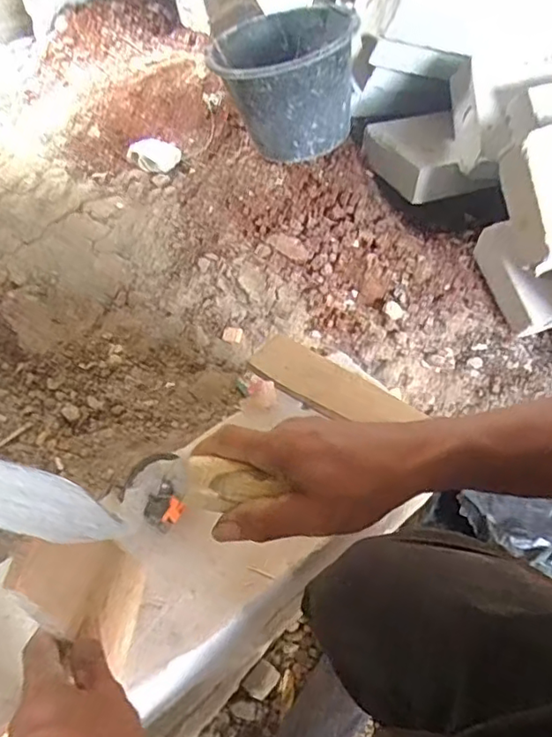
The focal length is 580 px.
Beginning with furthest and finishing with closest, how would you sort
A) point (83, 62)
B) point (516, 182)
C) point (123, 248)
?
point (83, 62)
point (123, 248)
point (516, 182)

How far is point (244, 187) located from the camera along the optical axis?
1.15 metres

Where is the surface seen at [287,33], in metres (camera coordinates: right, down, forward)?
(0.021, -0.630, 1.103)

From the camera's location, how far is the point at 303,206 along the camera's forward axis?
3.650 feet

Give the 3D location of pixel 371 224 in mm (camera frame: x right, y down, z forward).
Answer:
(178, -268, 1078)

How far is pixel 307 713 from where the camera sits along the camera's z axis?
68.3cm

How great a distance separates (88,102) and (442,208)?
38.11 inches

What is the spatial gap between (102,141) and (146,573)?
1.16 metres

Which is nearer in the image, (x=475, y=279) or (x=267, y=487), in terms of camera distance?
(x=267, y=487)

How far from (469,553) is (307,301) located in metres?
0.64

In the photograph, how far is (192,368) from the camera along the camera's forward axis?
103.8cm

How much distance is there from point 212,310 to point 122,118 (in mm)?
656

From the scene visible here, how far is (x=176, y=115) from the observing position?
139.2cm

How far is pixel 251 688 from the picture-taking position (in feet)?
2.28

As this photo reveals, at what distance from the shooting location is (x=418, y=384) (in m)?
0.97

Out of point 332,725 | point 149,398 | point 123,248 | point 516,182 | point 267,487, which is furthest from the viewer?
point 123,248

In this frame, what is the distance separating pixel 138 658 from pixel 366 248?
780 millimetres

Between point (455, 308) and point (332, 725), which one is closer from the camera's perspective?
point (332, 725)

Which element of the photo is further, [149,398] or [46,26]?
[46,26]

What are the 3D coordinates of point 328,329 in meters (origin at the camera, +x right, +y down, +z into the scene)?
(0.094, -0.070, 1.041)

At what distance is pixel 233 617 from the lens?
0.56 m

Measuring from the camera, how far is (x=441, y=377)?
0.98 m

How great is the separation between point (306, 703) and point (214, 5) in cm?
178.7
